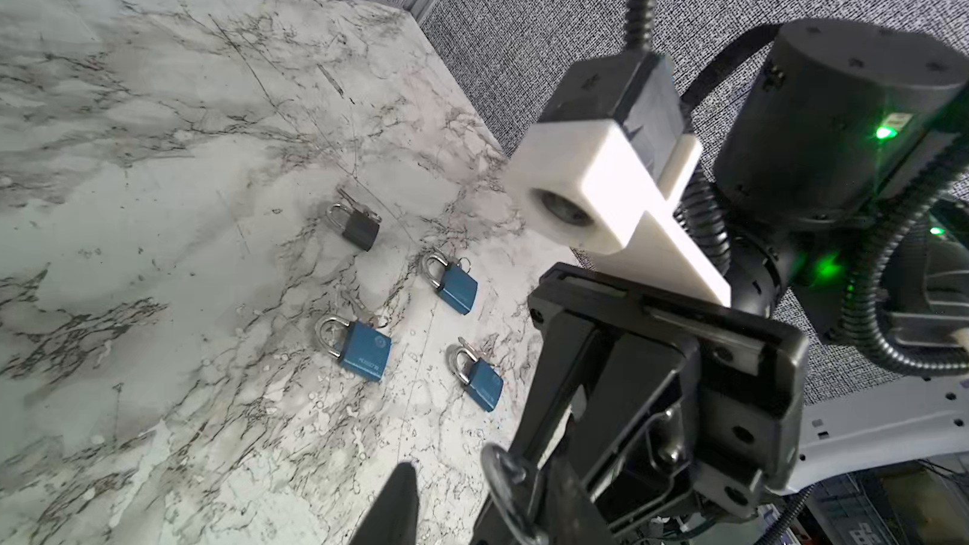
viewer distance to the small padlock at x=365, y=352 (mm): 318
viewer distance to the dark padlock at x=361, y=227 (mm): 383
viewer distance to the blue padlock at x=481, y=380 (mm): 391
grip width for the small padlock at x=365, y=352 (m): 0.035
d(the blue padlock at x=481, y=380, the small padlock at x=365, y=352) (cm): 12.5
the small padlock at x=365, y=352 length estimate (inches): 2.5
